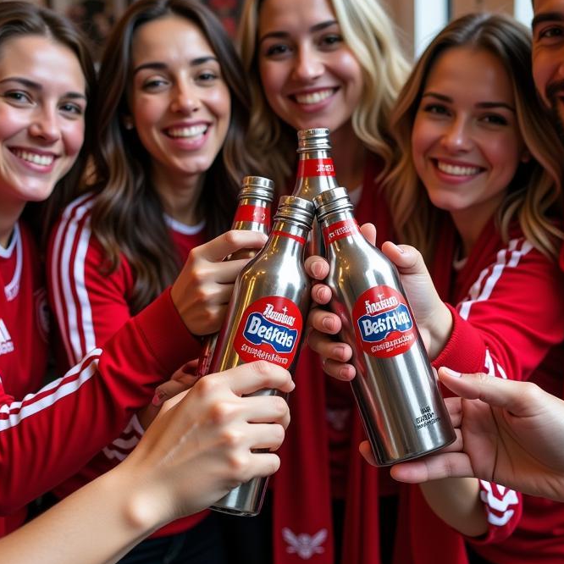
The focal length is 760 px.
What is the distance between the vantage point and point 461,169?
1.44 meters

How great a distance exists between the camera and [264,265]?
1.01 meters

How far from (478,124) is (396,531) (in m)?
0.83

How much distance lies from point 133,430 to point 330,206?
25.1 inches

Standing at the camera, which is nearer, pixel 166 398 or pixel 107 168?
pixel 166 398

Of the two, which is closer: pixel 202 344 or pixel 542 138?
pixel 202 344

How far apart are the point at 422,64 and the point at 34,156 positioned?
77cm

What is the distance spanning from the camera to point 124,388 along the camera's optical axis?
1.21 meters

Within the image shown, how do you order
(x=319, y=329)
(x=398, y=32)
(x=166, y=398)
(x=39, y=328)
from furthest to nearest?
1. (x=398, y=32)
2. (x=39, y=328)
3. (x=166, y=398)
4. (x=319, y=329)

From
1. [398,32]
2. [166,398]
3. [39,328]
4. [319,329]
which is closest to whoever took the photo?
[319,329]

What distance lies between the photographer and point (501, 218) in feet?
4.69

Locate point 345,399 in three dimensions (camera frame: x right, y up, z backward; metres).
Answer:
(0.13, -0.24, -1.60)

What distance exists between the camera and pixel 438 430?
101 cm

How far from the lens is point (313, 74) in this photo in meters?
1.66

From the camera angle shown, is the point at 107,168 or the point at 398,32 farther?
the point at 398,32

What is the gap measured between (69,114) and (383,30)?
0.74 metres

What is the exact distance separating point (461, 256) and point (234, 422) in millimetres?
804

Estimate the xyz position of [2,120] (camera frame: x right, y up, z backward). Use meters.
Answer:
(-0.50, 0.29, -1.39)

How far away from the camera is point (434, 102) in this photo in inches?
58.1

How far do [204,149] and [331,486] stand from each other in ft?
2.50

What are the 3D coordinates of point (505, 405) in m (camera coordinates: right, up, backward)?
(0.29, -0.16, -1.00)

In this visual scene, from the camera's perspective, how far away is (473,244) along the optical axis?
1513 mm

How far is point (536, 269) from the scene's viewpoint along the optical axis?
1.35m
